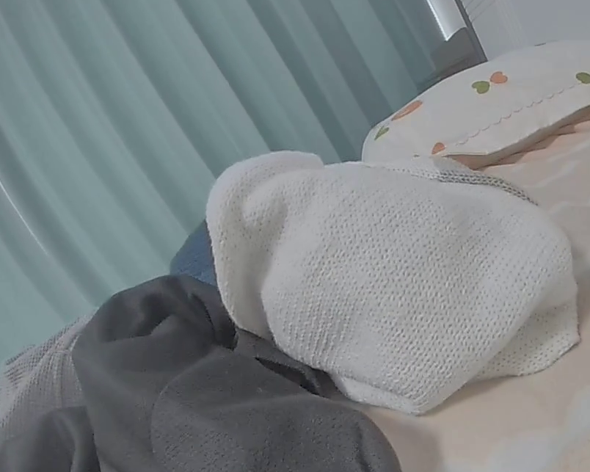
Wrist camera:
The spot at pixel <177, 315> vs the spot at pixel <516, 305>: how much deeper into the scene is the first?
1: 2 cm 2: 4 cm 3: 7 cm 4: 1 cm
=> 3
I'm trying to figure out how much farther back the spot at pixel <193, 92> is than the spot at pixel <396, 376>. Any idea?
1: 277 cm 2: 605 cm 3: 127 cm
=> 3
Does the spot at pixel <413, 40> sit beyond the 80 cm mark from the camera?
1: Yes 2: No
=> 1
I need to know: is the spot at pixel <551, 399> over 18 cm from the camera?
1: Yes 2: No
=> 2
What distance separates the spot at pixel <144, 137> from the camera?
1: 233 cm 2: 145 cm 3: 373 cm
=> 2
